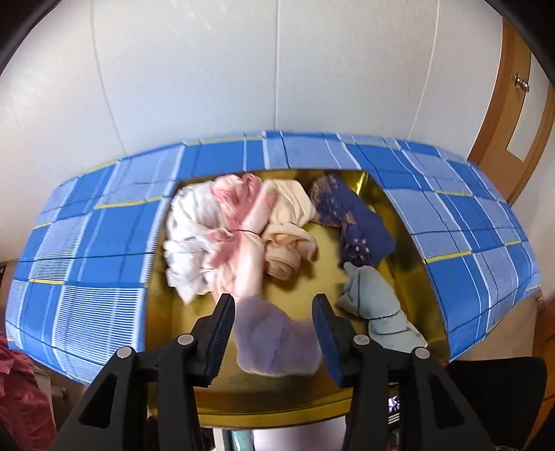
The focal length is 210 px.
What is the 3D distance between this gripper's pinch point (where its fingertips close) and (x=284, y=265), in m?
0.10

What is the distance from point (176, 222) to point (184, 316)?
0.345 feet

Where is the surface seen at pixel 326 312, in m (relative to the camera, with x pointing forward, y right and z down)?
(0.097, 0.026, 0.035)

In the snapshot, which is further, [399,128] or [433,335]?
[399,128]

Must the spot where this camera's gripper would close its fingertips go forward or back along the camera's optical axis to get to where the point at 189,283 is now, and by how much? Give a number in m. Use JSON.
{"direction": "forward", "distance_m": 0.072}

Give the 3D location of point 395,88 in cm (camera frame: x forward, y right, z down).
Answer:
(36.5, 30.2, -37.5)

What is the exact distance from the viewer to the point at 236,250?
20.7 centimetres

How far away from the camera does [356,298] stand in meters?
0.20

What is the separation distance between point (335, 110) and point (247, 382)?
21.22 inches

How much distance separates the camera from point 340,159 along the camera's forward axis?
38.8 centimetres

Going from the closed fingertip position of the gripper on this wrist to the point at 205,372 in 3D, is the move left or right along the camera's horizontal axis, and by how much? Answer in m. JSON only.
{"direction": "left", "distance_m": 0.024}

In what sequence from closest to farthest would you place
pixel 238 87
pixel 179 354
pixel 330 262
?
pixel 179 354, pixel 330 262, pixel 238 87

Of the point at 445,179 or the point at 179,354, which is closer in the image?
the point at 179,354

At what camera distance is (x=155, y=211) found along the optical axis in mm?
302

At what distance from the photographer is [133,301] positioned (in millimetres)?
215

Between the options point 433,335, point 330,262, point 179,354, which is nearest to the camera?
point 179,354

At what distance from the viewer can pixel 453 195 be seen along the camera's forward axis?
1.136ft

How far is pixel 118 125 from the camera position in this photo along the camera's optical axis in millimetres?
360

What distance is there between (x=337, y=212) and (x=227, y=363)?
0.712ft

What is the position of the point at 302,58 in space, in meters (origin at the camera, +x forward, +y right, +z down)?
(0.320, 0.061, -0.378)

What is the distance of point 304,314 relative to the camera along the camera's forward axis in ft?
0.72

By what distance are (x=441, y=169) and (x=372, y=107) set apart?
240 mm

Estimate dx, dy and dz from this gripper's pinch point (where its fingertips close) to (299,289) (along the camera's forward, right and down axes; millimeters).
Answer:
(107, 30, 21)

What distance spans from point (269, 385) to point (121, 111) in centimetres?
59.2

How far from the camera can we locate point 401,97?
38.2cm

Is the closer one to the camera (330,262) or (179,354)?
(179,354)

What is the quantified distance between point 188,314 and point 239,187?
0.507ft
